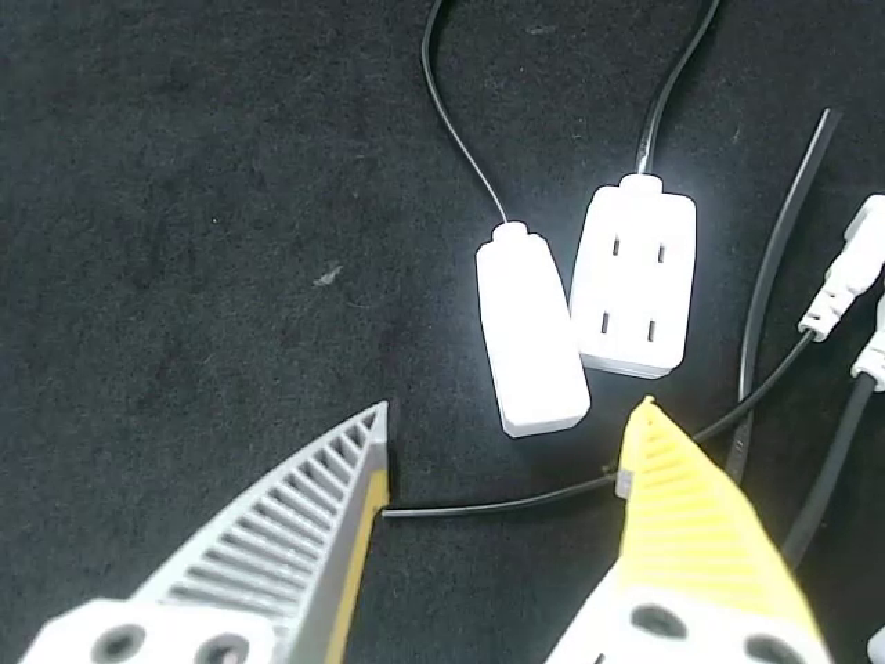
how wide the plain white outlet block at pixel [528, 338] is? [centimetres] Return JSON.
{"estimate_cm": 2.1}
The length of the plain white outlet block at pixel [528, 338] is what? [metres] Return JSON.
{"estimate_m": 0.054}
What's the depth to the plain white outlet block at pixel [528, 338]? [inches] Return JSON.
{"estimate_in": 5.9}
